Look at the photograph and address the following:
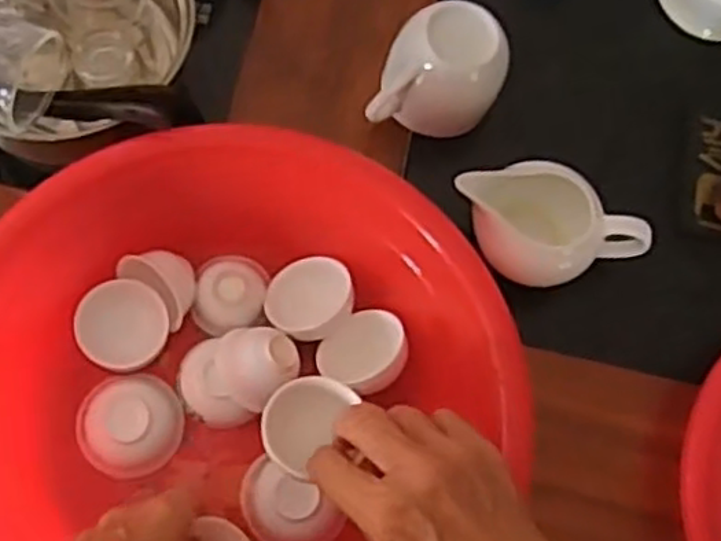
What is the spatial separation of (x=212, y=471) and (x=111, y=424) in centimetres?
6.5

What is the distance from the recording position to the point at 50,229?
0.47m

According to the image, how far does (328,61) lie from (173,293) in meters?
0.21

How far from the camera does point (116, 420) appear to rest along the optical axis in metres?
0.49

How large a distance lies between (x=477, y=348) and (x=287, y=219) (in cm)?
13.7

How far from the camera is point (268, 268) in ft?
1.76

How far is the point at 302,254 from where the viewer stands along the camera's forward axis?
1.743 ft

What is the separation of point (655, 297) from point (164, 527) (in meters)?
0.36

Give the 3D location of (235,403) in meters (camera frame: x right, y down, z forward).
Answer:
(-0.074, 0.077, 0.498)

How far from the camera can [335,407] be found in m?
0.45

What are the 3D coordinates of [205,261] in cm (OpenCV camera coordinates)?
(-9.7, -0.5, 53.1)

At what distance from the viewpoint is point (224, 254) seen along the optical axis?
53.3 cm

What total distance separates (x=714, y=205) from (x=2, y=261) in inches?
17.79

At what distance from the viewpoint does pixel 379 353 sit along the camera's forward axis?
51.1 centimetres

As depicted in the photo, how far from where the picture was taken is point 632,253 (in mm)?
553

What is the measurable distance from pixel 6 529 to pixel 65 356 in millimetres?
110

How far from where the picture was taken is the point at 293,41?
61.2 cm

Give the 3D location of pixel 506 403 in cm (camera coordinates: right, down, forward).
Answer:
(7.2, 6.8, 45.3)
